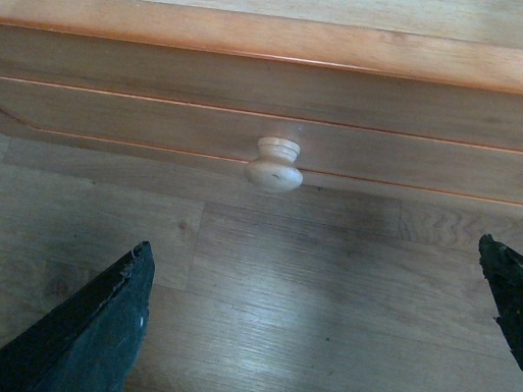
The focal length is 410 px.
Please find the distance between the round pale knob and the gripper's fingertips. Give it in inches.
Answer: About 2.6 inches
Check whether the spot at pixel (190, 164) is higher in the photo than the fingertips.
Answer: Yes
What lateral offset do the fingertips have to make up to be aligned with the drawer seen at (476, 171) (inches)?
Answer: Right: 2.9 inches
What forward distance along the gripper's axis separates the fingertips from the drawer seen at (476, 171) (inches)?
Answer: About 2.6 inches
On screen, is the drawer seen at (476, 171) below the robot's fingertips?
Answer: No
